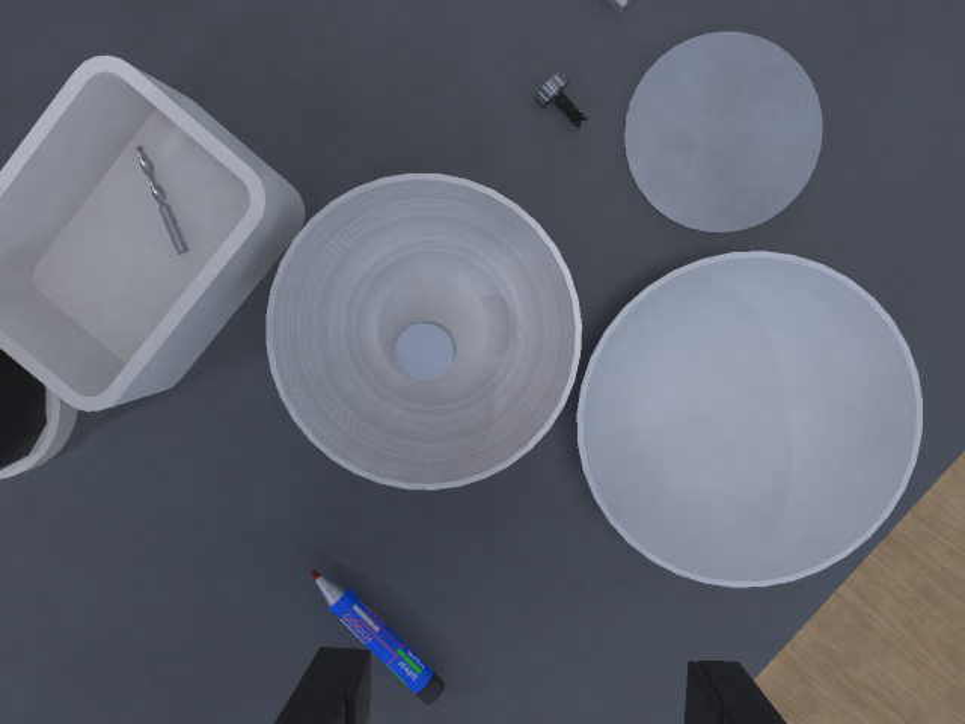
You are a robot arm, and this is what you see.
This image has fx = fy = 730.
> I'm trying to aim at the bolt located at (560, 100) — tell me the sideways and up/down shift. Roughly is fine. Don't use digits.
Right one inch, up seven inches.
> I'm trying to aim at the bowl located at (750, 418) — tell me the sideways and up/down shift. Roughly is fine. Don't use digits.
Right five inches, up zero inches.
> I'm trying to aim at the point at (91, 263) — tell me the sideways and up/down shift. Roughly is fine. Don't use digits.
Left nine inches, up four inches.
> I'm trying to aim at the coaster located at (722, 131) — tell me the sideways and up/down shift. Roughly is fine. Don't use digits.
Right five inches, up six inches.
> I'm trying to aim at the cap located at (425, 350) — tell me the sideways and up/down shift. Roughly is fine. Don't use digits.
Left two inches, up two inches.
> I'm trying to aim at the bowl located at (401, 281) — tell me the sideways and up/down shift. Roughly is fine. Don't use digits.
Left two inches, up three inches.
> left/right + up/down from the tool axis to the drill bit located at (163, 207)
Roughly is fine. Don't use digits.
Left seven inches, up five inches.
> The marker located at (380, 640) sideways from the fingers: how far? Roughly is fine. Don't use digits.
Left three inches.
